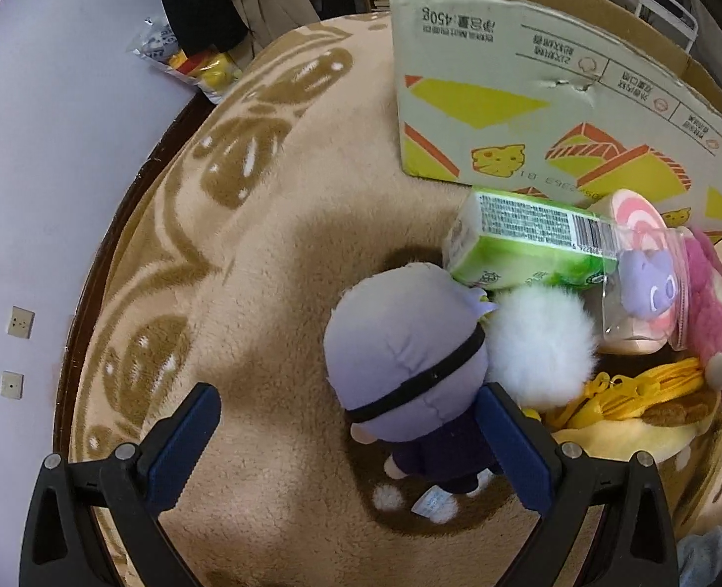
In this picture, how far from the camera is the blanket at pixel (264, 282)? 165 mm
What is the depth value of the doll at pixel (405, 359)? 101 mm
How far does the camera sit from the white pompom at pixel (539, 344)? 102 mm
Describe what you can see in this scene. A gripper with dark blue pads reaches over a fuzzy beige and brown blanket, with one jaw close to a plush doll that has pale purple hair and a black band around its head. Beside the doll are a white fluffy ball, a green and white pack with a barcode, a bundle of yellow cord and some pink and purple items. A large printed cardboard box stands behind them, and a pale area with two small socket-like plates is on the left.
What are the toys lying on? A fuzzy beige and brown patterned blanket
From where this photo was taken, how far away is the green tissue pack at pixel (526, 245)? 97 mm
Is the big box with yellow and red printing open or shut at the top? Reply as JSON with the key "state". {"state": "open"}
